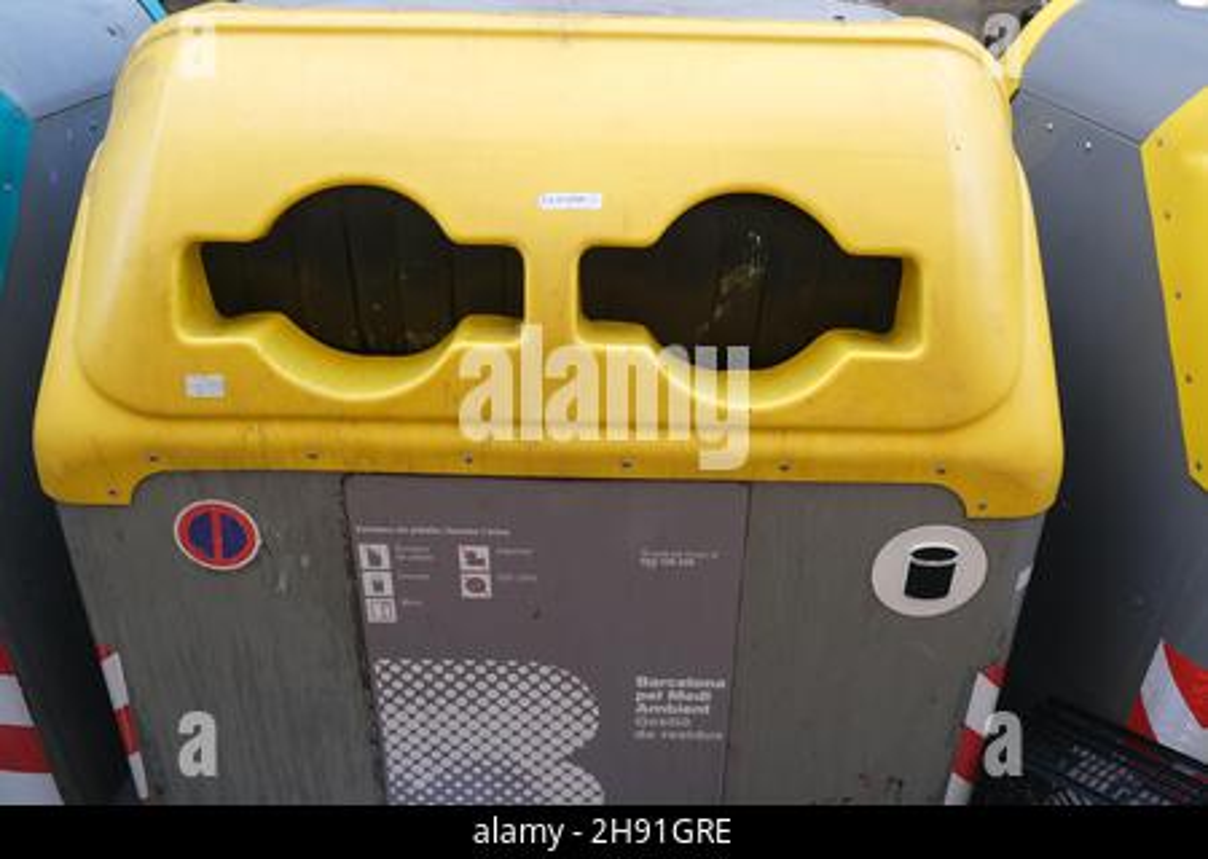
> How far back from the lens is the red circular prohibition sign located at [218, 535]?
Maybe 2.619m.
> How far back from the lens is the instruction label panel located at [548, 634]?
Maybe 2.706m.
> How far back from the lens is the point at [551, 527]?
Maybe 2.599m.
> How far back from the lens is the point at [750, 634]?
Maybe 2.697m.
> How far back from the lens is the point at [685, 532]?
Maybe 2.595m.
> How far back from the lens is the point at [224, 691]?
Maybe 2.786m.
